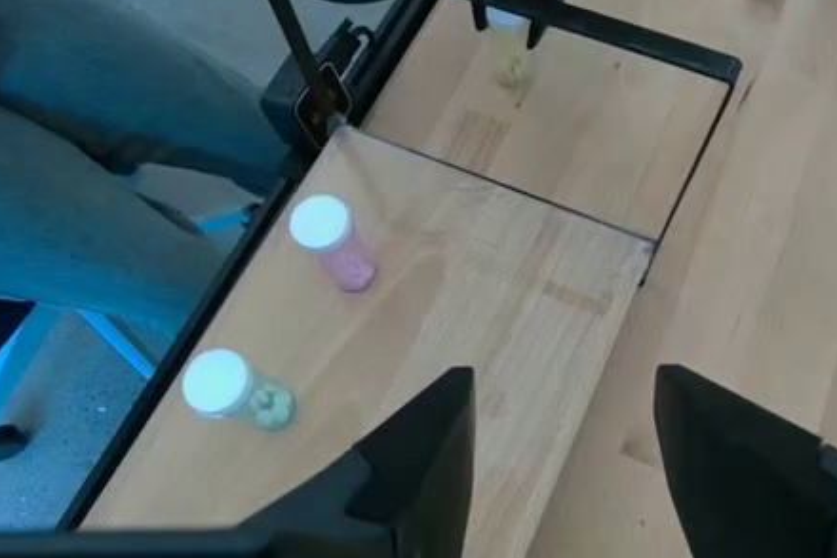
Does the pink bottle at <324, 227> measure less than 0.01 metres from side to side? nope
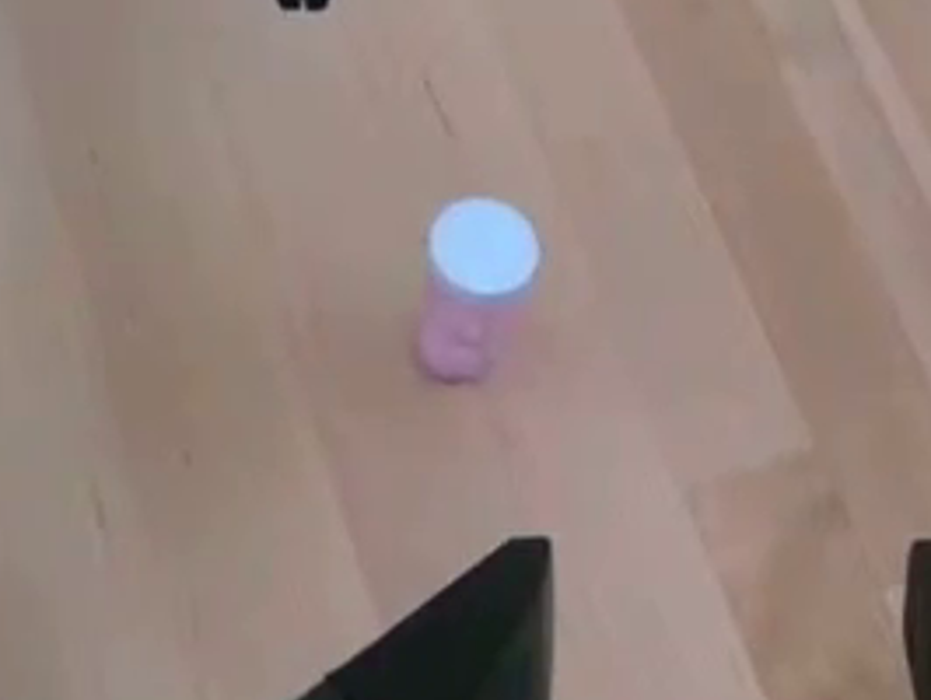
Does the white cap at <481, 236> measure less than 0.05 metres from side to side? yep
